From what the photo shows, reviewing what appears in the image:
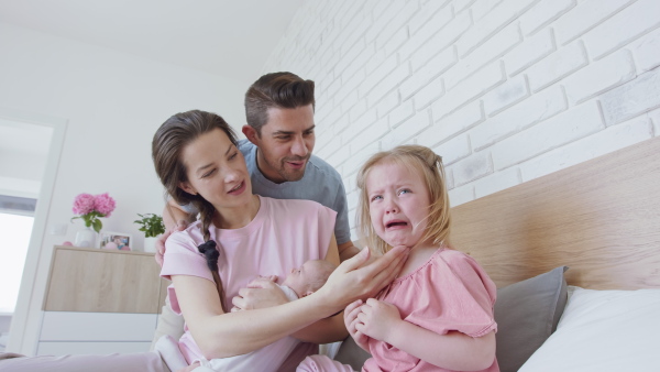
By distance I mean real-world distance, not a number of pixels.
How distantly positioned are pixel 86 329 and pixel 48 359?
2184 mm

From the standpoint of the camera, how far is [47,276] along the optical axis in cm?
300

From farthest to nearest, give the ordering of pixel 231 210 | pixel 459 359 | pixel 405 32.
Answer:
1. pixel 405 32
2. pixel 231 210
3. pixel 459 359

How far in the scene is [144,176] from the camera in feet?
12.7

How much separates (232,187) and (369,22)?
1.46 meters

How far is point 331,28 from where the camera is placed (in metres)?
2.82

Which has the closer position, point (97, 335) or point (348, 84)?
point (348, 84)

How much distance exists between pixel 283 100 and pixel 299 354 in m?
0.83

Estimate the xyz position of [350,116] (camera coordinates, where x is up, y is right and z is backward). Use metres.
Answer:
(0.39, 0.11, -2.41)

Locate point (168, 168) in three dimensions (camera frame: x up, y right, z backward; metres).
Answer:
(0.05, -0.48, -1.28)

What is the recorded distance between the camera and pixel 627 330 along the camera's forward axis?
0.65 meters

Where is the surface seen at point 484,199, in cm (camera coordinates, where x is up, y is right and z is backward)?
(-4, 48, -134)

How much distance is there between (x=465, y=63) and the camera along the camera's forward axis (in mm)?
1513

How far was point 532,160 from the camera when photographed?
122cm

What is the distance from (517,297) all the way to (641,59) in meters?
0.61

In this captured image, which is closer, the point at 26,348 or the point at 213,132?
the point at 213,132

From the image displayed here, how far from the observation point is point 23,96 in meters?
3.55

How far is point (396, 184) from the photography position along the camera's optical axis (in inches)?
41.7

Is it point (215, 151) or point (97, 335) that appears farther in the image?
point (97, 335)

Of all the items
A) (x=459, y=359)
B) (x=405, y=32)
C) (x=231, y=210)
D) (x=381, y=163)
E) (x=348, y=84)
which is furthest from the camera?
(x=348, y=84)

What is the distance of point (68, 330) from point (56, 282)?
1.14 feet

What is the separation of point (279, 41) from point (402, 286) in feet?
10.9

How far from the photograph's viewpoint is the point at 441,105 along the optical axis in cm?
162
